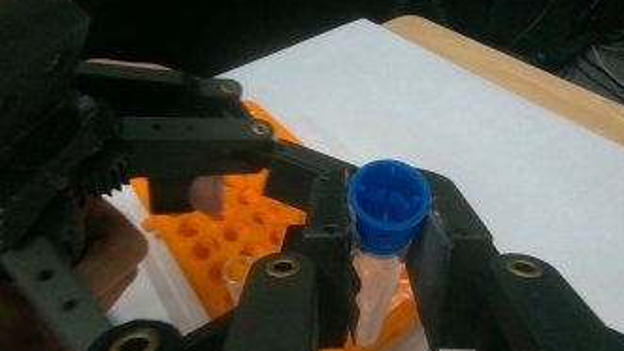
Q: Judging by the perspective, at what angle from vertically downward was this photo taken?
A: 46 degrees.
